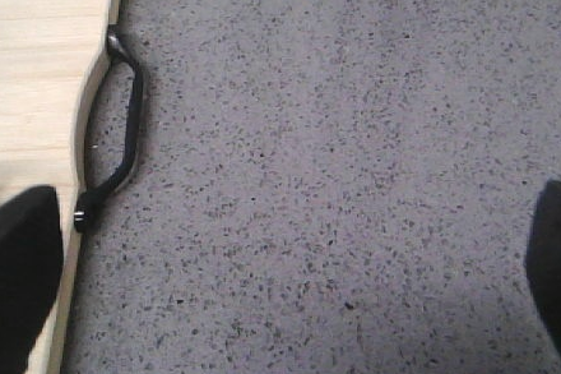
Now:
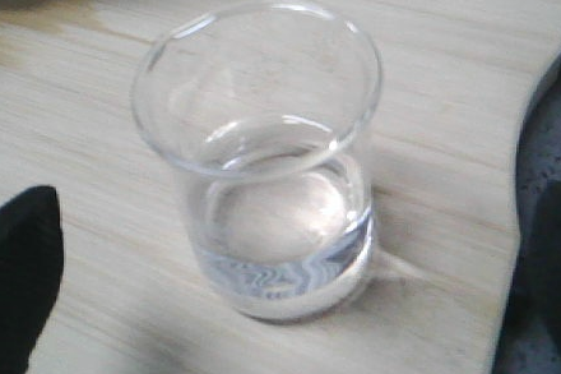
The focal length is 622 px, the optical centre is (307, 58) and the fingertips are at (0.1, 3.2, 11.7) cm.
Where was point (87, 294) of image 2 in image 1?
out of view
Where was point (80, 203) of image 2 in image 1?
out of view
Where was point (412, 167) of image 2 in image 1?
[11, 167]
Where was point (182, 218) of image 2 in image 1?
out of view
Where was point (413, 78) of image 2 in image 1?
[6, 103]
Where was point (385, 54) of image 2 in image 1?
out of view
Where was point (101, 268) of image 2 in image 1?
out of view
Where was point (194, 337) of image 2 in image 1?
out of view
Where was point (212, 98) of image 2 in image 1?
out of view
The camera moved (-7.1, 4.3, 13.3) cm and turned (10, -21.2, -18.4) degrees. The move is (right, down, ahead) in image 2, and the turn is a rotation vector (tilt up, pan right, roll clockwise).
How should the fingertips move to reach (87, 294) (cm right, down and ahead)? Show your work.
In image 1: out of view, so can't triangulate
Depth ~ 15.0 cm
Right of the camera = (x - centre x) * depth / focal length = (87 - 307) * 15.0 / 622 = -5.3 cm
Down from the camera = (y - centre y) * depth / focal length = (294 - 58) * 15.0 / 622 = 5.7 cm
From the fingertips = (right, down, depth) - fingertips = (-5.3, 5.7, 15.0) - (0.1, 3.2, 11.7) = (-5.4, 2.5, 3.3) cm
Is that point where the fingertips would close? no
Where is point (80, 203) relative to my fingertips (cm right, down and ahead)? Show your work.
In image 1: out of view, so can't triangulate
Depth ~ 17.1 cm
Right of the camera = (x - centre x) * depth / focal length = (80 - 307) * 17.1 / 622 = -6.2 cm
Down from the camera = (y - centre y) * depth / focal length = (203 - 58) * 17.1 / 622 = 4.0 cm
From the fingertips = (right, down, depth) - fingertips = (-6.2, 4.0, 17.1) - (0.1, 3.2, 11.7) = (-6.3, 0.8, 5.4) cm
Is that point where the fingertips would close? no
